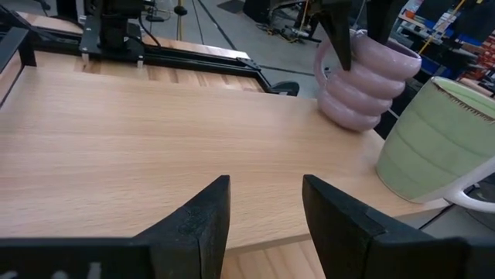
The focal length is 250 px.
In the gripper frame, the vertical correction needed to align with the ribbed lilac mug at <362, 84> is 1.7 cm up.
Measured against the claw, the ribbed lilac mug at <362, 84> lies right.
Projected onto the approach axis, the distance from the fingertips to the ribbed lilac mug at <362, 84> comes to 19.4 cm.
